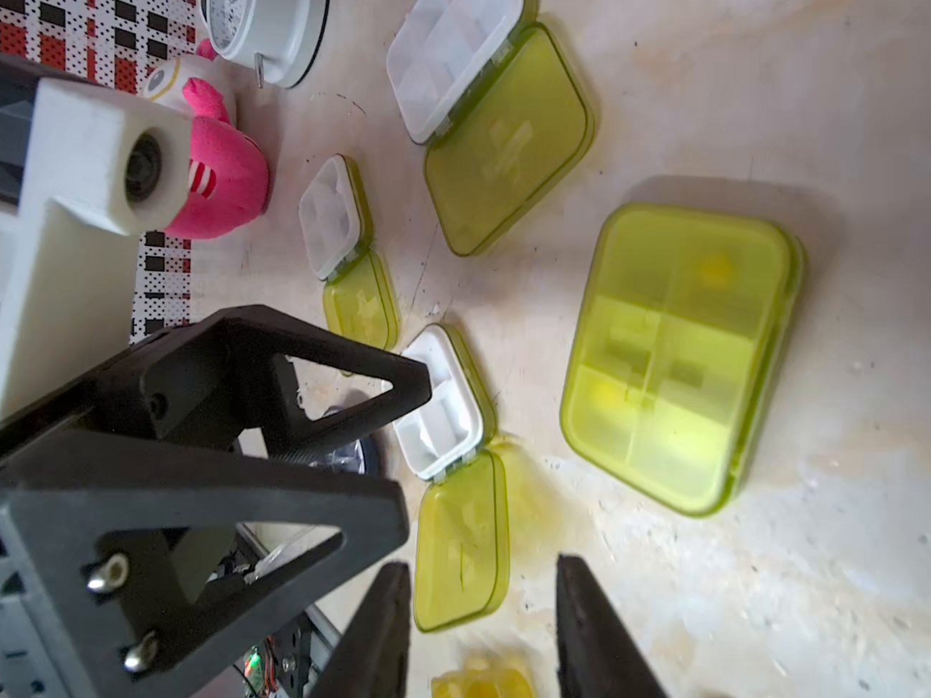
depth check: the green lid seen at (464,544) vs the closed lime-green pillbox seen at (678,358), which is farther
green lid
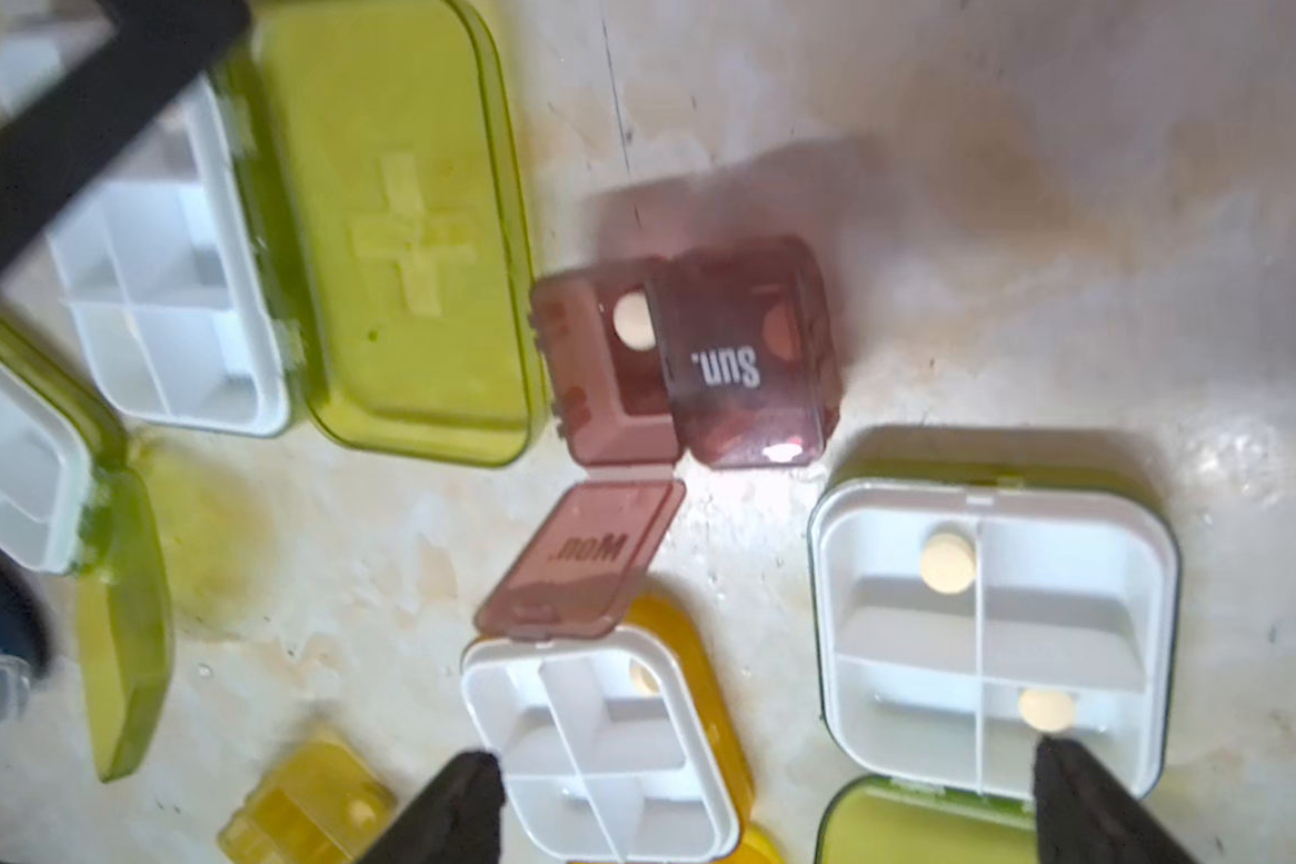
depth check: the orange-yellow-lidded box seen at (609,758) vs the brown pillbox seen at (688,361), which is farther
orange-yellow-lidded box
